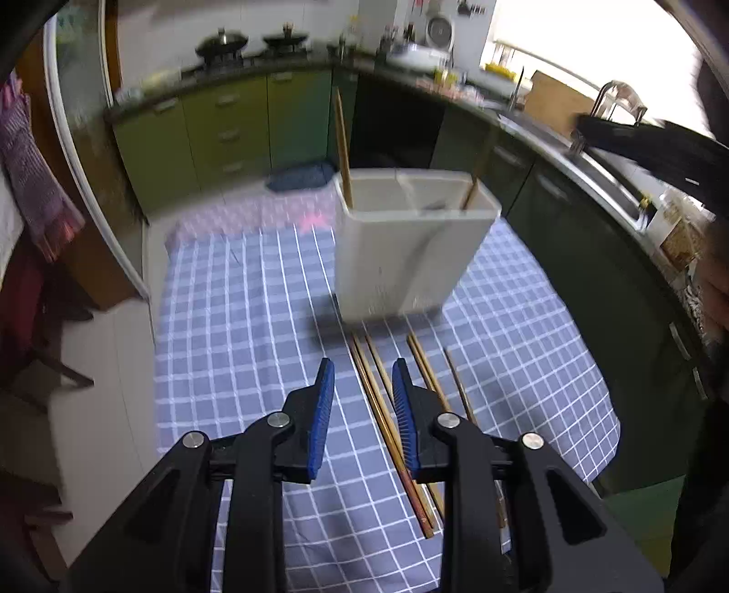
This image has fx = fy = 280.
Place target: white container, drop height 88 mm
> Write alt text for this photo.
A robot gripper reaches toward thin wooden sticks lying beside a white container on a checked tablecloth in a kitchen.
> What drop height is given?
88 mm
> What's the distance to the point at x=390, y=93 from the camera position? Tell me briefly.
The point at x=390, y=93 is at a depth of 101.3 centimetres.
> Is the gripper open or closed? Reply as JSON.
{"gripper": "open"}
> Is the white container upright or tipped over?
The white container is standing upright.
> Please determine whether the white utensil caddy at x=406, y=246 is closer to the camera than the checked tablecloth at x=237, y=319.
Yes.
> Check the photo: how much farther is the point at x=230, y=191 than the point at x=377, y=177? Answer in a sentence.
Along the viewing axis, the point at x=230, y=191 lies beyond the point at x=377, y=177 by 134.1 centimetres.
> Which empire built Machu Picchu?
The Inca Empire
